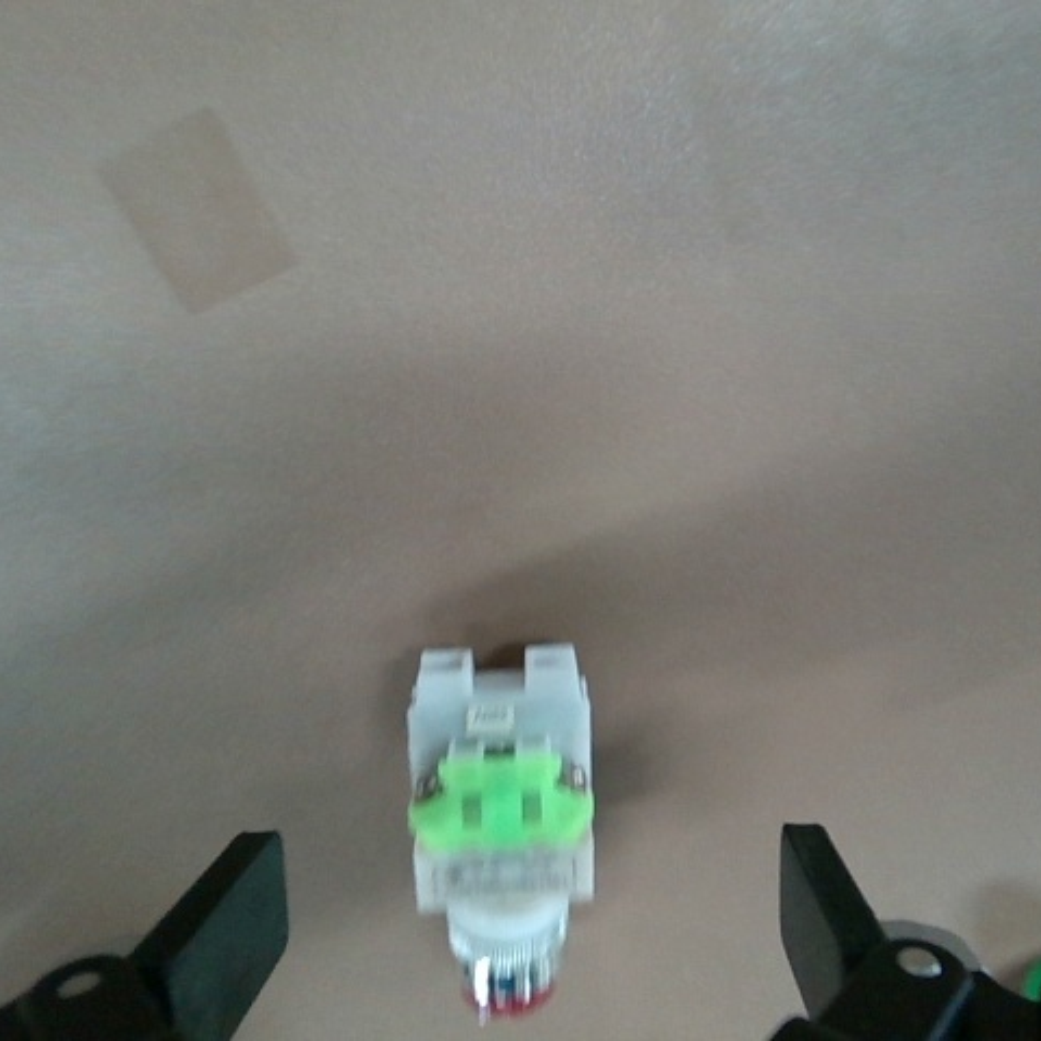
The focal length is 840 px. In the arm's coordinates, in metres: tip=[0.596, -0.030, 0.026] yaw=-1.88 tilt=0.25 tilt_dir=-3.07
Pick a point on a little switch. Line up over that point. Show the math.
Little switch: pixel (499, 836)
Where the gripper would land: (538, 823)
Error right in the picture: about -0.008 m
Error up in the picture: about -0.002 m
Picture right, in the arm's axes = (cos(yaw), sin(yaw)) = (cos(-1.88), sin(-1.88)) = (-0.304, -0.953)
Picture up, in the arm's axes = (-sin(yaw), cos(yaw)) = (0.953, -0.304)
Move = error right * picture right + error up * picture up = -0.008 * (-0.304, -0.953) + (-0.002) * (0.953, -0.304) = (0.001, 0.008) m
Goal = tip + move = (0.596, -0.030) + (0.001, 0.008) = (0.597, -0.022) m
Distance to move = sqrt(0.001^2 + 0.008^2) = 0.008 m
Lined up before the move (within 0.02 m)? 0.008 < 0.02, so yes
